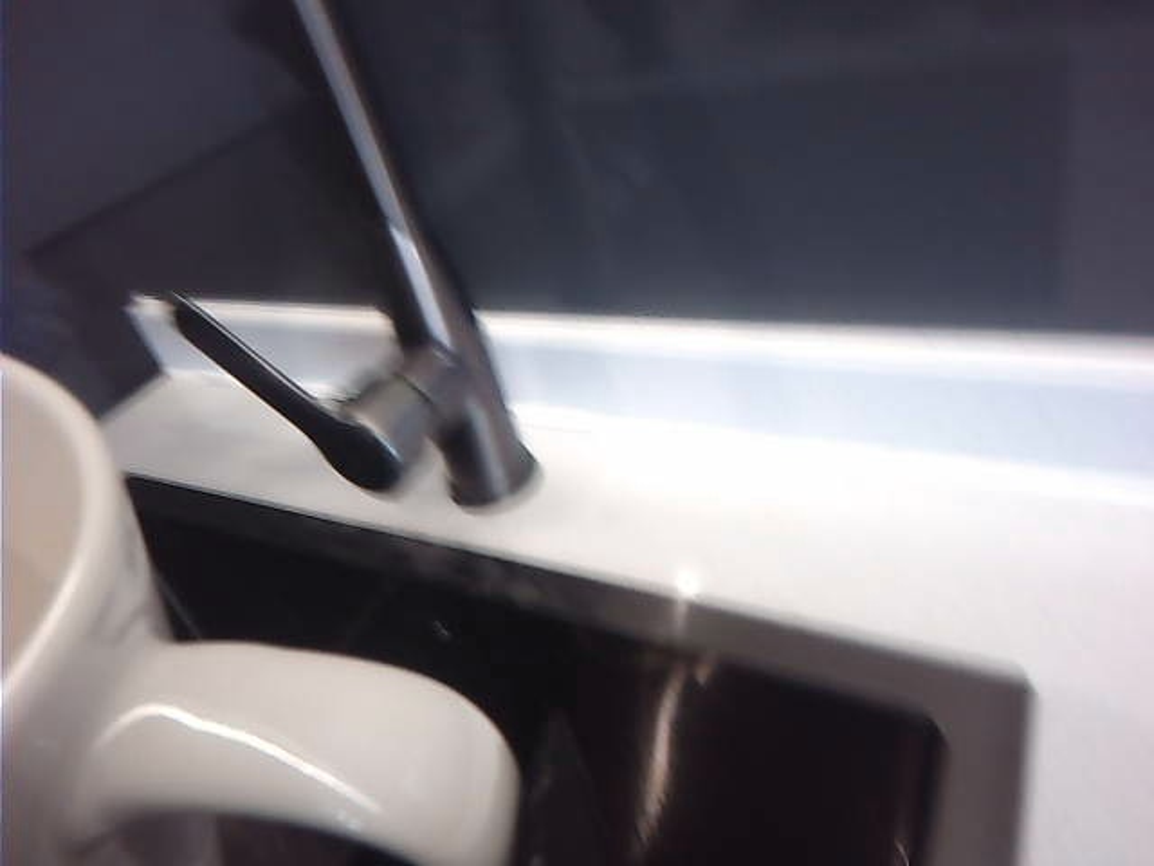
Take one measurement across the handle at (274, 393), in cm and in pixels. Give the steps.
Physical span ~ 11.3 cm
Edge pixels: (175, 322), (397, 481)
Apparent span = sqrt((397 - 175)**2 + (481 - 322)**2) = 273 px
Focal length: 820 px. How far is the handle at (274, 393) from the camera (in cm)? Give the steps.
Distance from the camera = focal length * physical span / apparent span = 820 * 11.3 / 273 = 33.9 cm
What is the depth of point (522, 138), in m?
0.383
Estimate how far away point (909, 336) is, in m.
0.360
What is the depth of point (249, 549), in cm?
43.5
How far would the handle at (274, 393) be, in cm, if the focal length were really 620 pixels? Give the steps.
Distance from the camera = focal length * physical span / apparent span = 620 * 11.3 / 273 = 25.7 cm
